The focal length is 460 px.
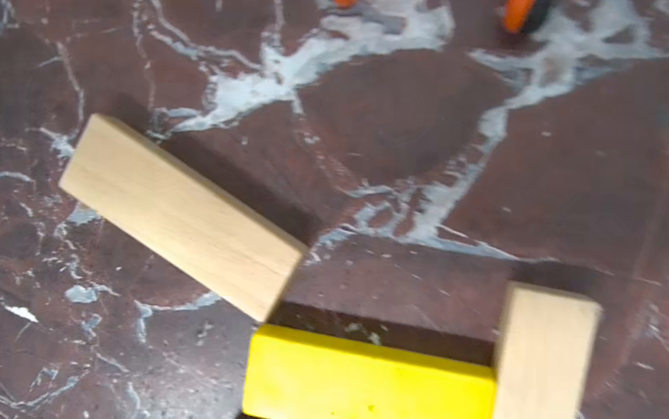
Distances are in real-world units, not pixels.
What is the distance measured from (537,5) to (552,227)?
71 mm

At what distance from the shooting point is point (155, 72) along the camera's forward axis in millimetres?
190

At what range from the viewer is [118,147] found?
0.584 ft

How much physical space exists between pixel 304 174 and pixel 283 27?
0.051 metres

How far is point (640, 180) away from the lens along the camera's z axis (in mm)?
157

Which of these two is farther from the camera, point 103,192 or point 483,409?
point 103,192

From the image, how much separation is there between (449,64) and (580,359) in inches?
4.30

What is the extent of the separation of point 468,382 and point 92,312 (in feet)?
0.501

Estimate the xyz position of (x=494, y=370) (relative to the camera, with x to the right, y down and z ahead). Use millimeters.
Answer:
(60, 56, 161)

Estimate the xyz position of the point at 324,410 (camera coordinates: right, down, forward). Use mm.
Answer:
(-3, 69, 167)

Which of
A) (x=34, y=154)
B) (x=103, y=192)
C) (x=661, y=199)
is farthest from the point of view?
(x=34, y=154)

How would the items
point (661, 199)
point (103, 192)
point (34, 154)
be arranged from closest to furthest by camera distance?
point (661, 199)
point (103, 192)
point (34, 154)

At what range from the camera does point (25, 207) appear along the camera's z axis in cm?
20.2

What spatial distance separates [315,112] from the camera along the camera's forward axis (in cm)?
17.9

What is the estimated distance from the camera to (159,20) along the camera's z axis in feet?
0.620

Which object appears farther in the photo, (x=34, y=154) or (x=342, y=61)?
(x=34, y=154)

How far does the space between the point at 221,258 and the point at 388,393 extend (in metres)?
0.076

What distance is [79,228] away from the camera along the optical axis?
0.198 m

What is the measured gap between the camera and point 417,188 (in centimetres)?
17.3

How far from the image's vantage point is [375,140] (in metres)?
0.175

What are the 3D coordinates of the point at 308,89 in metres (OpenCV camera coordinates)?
(-0.008, -0.041, 0.179)

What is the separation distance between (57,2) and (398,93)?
0.136 metres

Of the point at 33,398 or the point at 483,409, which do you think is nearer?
the point at 483,409
